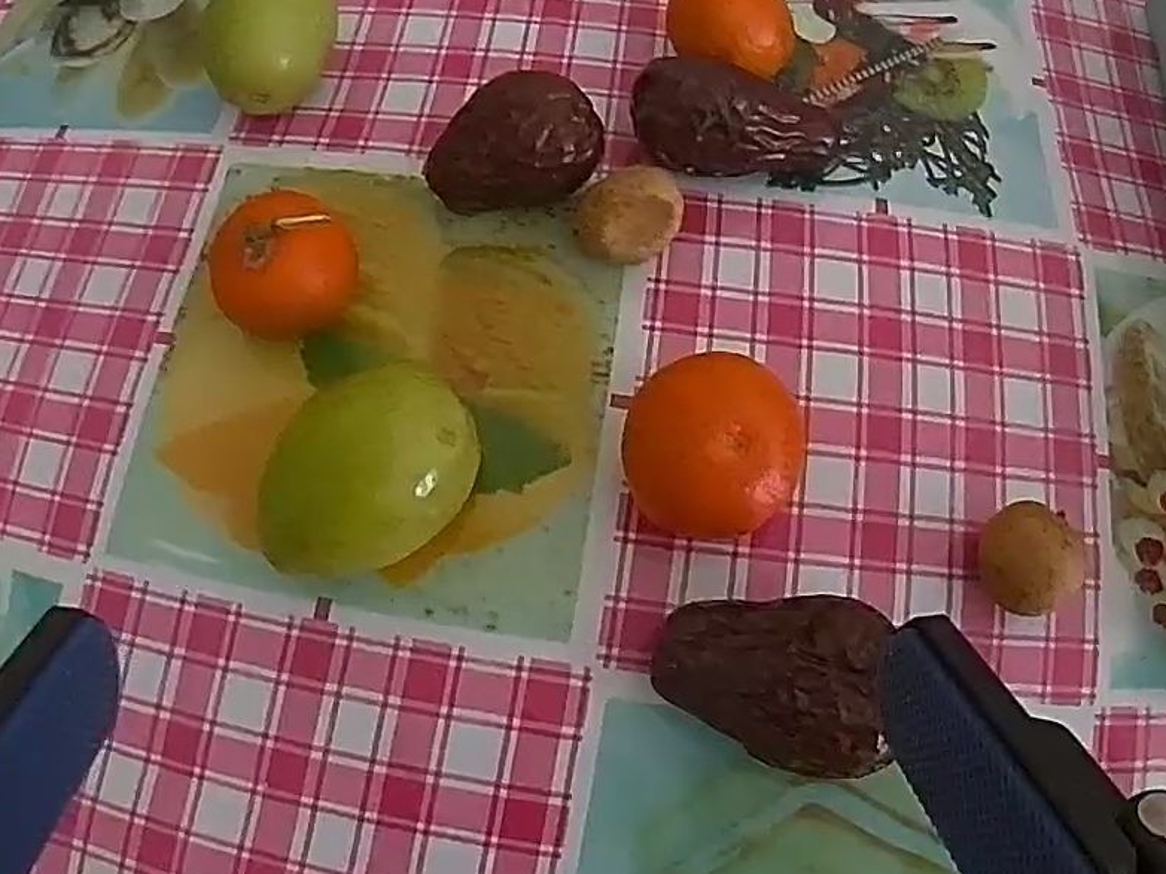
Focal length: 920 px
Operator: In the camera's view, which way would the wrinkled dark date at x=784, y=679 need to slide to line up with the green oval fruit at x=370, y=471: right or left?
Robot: left
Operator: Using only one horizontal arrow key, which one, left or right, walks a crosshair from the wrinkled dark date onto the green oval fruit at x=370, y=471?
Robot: left
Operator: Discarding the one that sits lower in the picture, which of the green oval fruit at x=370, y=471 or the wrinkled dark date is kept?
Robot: the green oval fruit
